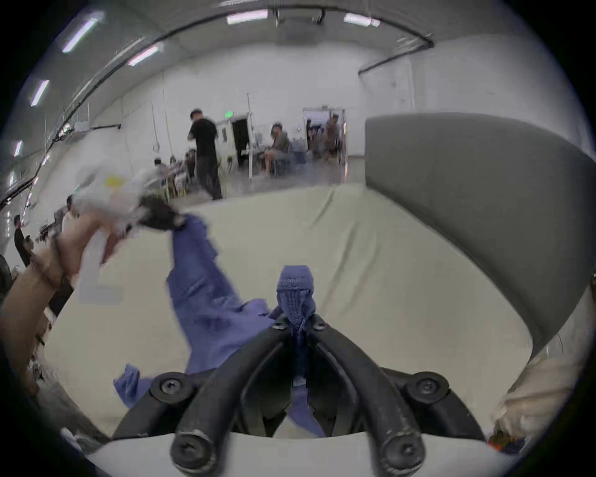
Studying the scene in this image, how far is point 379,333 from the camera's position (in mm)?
319

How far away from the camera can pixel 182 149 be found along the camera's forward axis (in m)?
5.542

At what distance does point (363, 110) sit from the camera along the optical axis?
570.1 cm

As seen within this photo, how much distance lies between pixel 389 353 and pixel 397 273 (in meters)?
0.250

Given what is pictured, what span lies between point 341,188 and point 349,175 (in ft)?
10.361

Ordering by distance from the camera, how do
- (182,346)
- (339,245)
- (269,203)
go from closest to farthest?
(182,346), (339,245), (269,203)

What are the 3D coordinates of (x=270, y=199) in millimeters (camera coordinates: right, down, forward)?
(-183, -261, 1141)

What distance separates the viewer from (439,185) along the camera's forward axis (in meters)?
0.558

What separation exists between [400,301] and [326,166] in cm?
537.8

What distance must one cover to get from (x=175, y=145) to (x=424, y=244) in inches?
322.17

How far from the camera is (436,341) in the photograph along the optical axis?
26.4 centimetres

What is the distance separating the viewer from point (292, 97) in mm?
5240

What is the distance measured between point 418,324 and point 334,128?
7466 millimetres

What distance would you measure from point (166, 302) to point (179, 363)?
0.746 ft

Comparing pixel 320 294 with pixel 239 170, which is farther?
pixel 239 170

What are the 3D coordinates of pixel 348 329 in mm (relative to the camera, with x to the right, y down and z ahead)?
(111, 199, 342)

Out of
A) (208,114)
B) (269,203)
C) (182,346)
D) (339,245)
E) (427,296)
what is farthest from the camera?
(208,114)

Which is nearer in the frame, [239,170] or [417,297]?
[417,297]

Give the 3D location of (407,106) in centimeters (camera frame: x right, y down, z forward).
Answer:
(446.3, -535.9, 490.3)

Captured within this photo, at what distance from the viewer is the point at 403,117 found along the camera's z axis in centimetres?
65.5

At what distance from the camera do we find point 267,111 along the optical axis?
17.816 feet

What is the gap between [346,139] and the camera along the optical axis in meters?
6.354

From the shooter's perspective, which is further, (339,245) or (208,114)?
(208,114)
